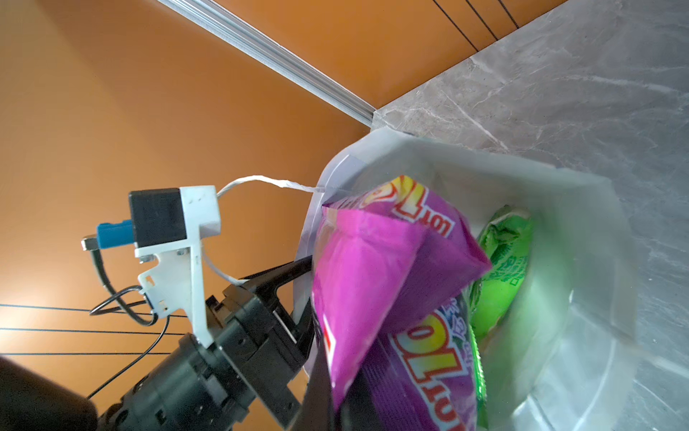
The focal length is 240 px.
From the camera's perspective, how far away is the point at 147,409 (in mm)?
127

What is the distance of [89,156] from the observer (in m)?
0.46

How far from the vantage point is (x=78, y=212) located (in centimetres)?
44.7

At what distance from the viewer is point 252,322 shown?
0.14 m

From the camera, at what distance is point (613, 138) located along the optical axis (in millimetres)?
288

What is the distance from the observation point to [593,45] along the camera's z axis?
0.33 m

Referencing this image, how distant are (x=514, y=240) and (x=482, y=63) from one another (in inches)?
15.19

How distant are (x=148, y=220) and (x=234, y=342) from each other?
0.08 m

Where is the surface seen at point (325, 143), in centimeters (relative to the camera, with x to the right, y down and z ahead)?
(-3.4, -18.8, 72.2)

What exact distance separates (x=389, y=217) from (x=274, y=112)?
2.122 feet

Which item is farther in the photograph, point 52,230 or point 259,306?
point 52,230

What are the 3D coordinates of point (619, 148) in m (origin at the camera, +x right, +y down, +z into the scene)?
(0.330, -0.067, 0.281)

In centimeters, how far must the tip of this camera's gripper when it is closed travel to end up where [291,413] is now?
7.2

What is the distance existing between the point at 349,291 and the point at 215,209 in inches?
4.94

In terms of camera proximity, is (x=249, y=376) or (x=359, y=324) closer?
(x=359, y=324)

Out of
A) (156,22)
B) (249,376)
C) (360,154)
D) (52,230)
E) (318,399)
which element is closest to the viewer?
(318,399)

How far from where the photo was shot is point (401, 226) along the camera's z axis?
0.224 feet

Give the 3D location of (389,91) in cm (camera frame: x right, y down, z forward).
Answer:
(15.0, -31.6, 68.6)

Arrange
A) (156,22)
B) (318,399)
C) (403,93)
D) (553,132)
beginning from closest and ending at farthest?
(318,399) → (553,132) → (156,22) → (403,93)

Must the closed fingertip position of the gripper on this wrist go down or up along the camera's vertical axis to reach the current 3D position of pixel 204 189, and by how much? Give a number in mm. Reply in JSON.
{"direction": "up", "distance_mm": 63}

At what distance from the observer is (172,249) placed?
0.472ft

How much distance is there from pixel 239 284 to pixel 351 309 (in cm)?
13.2

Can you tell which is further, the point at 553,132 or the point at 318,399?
the point at 553,132

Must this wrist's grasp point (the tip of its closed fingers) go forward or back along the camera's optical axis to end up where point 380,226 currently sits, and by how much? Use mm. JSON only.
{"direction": "back", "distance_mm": 24}

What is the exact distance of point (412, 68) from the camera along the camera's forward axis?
0.59 m

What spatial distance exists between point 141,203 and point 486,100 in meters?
0.53

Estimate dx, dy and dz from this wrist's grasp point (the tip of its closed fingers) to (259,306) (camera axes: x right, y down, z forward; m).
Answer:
(-0.045, 0.001, 0.044)
